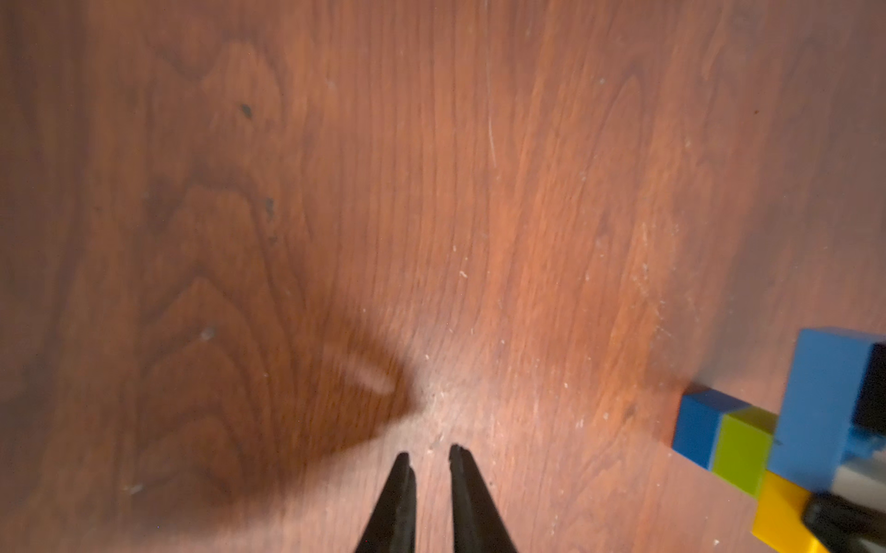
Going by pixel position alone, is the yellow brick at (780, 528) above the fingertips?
No.
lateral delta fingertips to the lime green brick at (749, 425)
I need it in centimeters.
Right 14.8 cm.
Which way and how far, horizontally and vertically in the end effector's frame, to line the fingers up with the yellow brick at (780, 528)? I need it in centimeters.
Right 14.8 cm; down 6.2 cm.
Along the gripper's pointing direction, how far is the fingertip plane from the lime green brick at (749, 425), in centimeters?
4.0 cm.
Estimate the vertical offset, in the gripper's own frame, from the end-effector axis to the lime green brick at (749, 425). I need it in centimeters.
Down 3.7 cm.
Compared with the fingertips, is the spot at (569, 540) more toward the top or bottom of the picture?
Bottom.
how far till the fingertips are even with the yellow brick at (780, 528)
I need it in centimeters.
1.1 cm.
